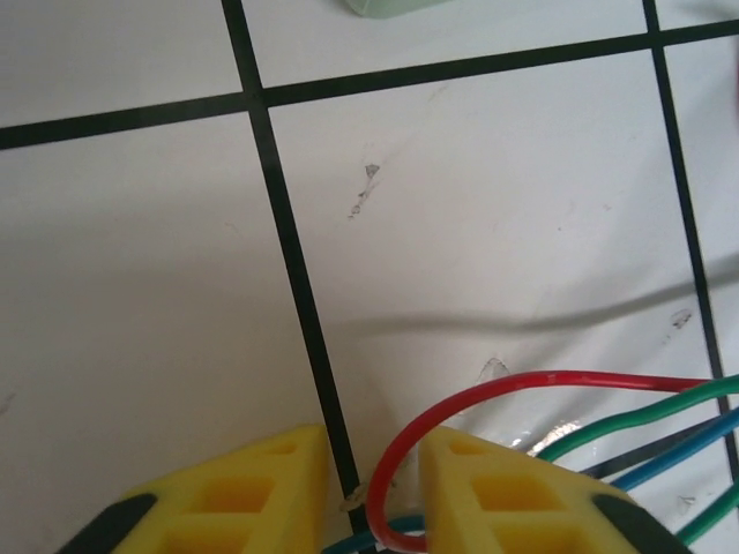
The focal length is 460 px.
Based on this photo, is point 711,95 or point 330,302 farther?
point 711,95

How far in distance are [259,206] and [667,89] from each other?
0.105 meters

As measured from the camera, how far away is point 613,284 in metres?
0.111

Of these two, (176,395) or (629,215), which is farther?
(629,215)

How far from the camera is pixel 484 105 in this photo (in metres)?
0.102

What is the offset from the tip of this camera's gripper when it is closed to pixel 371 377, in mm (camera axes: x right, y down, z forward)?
(-1, -13, 3)

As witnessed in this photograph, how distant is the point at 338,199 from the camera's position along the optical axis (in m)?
0.095

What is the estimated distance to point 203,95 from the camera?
88mm

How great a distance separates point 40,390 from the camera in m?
0.083

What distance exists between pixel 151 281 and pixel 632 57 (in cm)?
12.2

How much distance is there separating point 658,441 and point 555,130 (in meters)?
0.082

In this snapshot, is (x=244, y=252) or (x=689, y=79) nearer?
(x=244, y=252)

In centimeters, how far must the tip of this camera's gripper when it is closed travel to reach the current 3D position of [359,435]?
0.4

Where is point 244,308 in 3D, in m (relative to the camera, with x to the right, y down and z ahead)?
(-0.024, 0.006, 0.091)

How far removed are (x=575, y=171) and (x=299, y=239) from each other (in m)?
0.067

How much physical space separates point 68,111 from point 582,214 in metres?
0.110

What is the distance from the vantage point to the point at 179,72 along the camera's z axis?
0.286 ft

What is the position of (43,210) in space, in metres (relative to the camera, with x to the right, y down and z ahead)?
(-0.059, -0.013, 0.082)

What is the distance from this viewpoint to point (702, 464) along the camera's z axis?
118 mm

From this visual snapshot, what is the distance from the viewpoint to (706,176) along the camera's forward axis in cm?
11.7

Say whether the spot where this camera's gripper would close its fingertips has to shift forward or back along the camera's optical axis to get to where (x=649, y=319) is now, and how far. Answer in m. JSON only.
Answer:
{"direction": "forward", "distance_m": 0.020}

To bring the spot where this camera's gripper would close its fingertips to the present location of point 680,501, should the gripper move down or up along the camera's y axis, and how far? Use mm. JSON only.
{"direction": "down", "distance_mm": 23}

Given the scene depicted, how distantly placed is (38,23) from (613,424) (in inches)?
5.72

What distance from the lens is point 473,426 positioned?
0.103 meters

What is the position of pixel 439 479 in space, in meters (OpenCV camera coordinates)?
(0.012, 0.032, 0.073)
